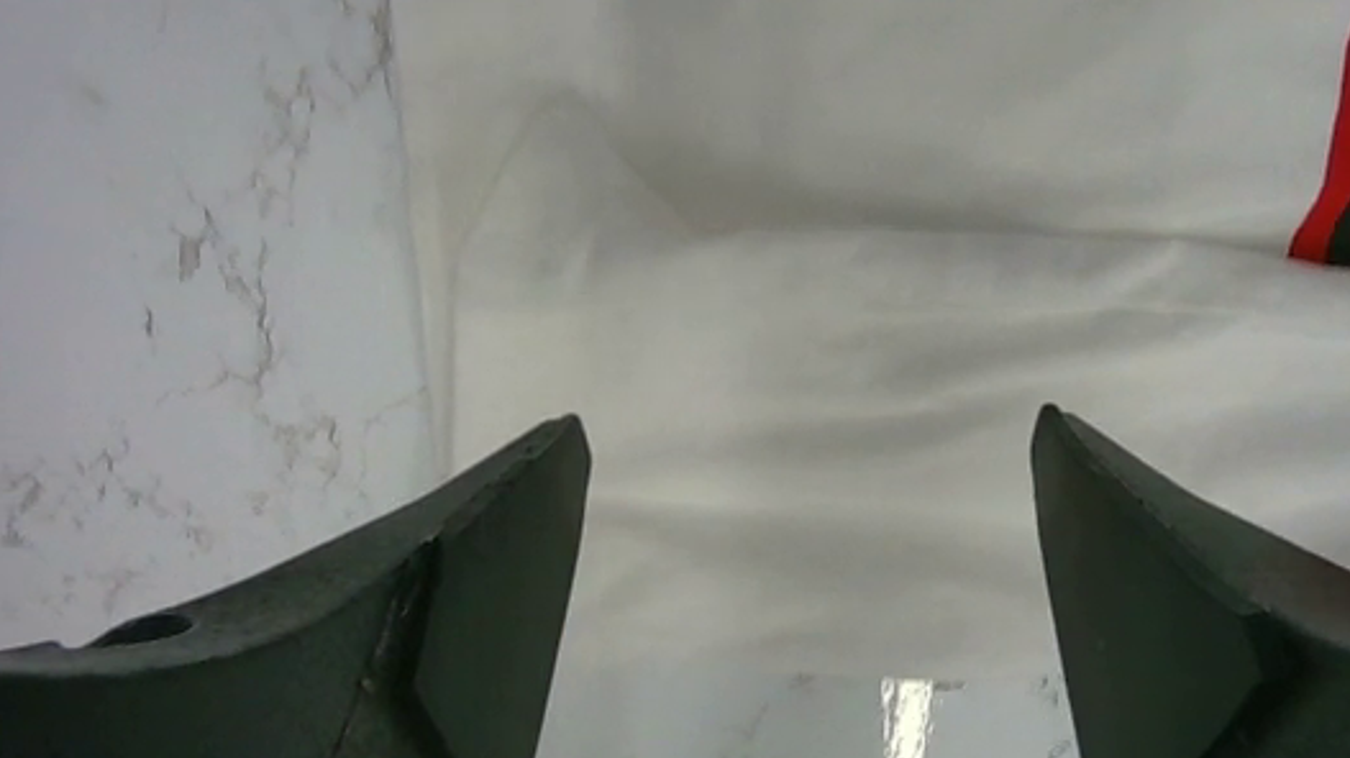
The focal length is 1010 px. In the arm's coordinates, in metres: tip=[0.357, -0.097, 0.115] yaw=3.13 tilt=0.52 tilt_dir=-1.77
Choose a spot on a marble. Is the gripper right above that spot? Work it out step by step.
Marble: pixel (206, 393)
Spot straight below the gripper: (763, 236)
Error right in the image ~ -0.141 m
Error up in the image ~ -0.036 m
Image right, in the arm's axes = (cos(yaw), sin(yaw)) = (cos(3.13), sin(3.13)) = (-1.000, 0.012)
Image up, in the arm's axes = (-sin(yaw), cos(yaw)) = (-0.012, -1.000)
Move = error right * image right + error up * image up = -0.141 * (-1.000, 0.012) + (-0.036) * (-0.012, -1.000) = (0.141, 0.034) m
Goal = tip + move = (0.357, -0.097) + (0.141, 0.034) = (0.498, -0.063) m
Length of the move = sqrt(0.141**2 + 0.034**2) = 0.145 m
Lined up (within 0.02 m)? 0.145 >= 0.02, so no
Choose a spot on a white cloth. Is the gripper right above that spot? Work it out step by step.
White cloth: pixel (872, 52)
Spot straight below the gripper: (763, 236)
Error right in the image ~ 0.025 m
Error up in the image ~ 0.044 m
Image right, in the arm's axes = (cos(yaw), sin(yaw)) = (cos(3.13), sin(3.13)) = (-1.000, 0.012)
Image up, in the arm's axes = (-sin(yaw), cos(yaw)) = (-0.012, -1.000)
Move = error right * image right + error up * image up = 0.025 * (-1.000, 0.012) + 0.044 * (-0.012, -1.000) = (-0.026, -0.044) m
Goal = tip + move = (0.357, -0.097) + (-0.026, -0.044) = (0.331, -0.141) m
Length of the move = sqrt((-0.026)**2 + (-0.044)**2) = 0.051 m
Lined up (within 0.02 m)? 0.051 >= 0.02, so no
